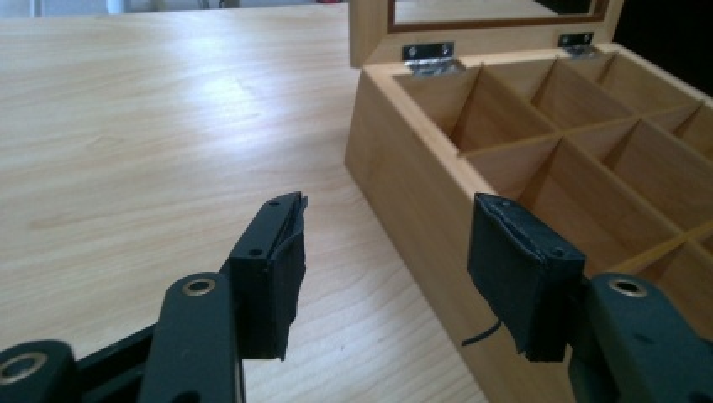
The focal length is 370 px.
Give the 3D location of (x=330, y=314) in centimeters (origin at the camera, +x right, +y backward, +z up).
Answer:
(-1.3, -18.2, -5.7)

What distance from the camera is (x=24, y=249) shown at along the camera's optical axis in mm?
180

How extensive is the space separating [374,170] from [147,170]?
0.460ft

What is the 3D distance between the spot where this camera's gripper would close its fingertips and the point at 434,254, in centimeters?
7.5

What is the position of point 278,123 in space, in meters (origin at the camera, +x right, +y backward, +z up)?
(-0.059, -0.274, 0.059)

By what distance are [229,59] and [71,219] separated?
0.623 feet

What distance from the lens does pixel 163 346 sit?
53mm

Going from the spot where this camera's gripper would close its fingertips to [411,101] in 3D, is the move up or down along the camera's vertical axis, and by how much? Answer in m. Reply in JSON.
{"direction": "up", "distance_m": 0.058}

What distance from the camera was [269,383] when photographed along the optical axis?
158 millimetres

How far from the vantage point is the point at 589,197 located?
0.598 feet

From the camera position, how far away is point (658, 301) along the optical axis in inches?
2.41

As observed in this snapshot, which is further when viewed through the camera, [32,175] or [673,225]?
[32,175]

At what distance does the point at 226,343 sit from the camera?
5.4 centimetres

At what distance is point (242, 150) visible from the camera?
250mm

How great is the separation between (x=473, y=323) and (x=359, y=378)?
57 millimetres

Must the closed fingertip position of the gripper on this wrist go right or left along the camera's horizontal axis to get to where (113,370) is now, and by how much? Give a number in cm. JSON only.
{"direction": "left", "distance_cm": 5.0}

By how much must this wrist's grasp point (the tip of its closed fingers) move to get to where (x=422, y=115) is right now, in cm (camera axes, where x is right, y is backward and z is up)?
(2.3, -6.4, 5.0)

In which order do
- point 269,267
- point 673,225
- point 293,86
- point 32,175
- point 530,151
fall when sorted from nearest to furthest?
point 269,267 → point 673,225 → point 530,151 → point 32,175 → point 293,86

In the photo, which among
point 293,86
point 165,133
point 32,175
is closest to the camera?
point 32,175

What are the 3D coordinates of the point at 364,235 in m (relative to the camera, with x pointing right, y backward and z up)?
(0.004, -0.217, -0.020)

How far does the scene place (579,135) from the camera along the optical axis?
196 millimetres

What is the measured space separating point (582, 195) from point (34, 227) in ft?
0.931

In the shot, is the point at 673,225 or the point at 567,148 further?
the point at 567,148

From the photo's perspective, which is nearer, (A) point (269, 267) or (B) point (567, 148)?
(A) point (269, 267)

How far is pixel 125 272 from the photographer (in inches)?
7.09

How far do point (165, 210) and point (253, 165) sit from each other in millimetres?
60

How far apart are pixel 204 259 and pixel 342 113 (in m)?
0.160
